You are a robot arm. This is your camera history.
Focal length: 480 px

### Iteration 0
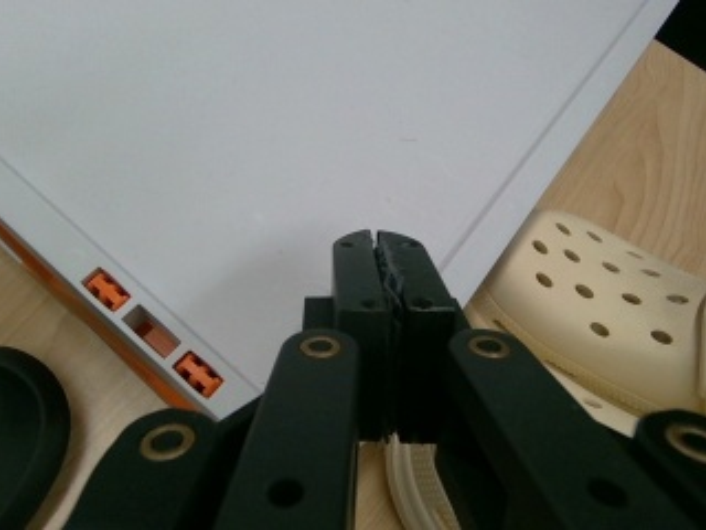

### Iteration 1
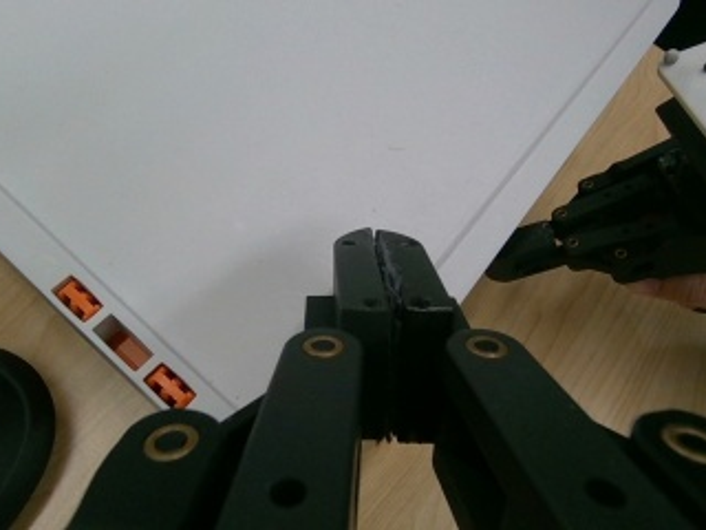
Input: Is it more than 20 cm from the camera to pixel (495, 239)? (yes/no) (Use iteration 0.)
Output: No.
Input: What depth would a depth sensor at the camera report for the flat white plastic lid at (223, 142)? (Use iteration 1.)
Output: About 11.9 cm.
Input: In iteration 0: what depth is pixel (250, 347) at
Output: About 10.1 cm.
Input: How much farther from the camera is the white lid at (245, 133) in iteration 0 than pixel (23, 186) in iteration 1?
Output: 2.1 cm.
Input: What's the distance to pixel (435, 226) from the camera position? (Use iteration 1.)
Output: About 12.5 cm.
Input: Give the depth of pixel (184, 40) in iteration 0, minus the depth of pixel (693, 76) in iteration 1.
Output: -6.8 cm.
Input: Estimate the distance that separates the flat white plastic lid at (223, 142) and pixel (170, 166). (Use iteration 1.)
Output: About 1.5 cm.
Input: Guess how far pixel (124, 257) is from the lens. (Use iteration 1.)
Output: About 10.1 cm.
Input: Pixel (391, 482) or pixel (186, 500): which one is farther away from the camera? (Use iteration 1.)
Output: Pixel (391, 482).
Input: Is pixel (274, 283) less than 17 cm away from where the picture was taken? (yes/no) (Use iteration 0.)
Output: Yes.
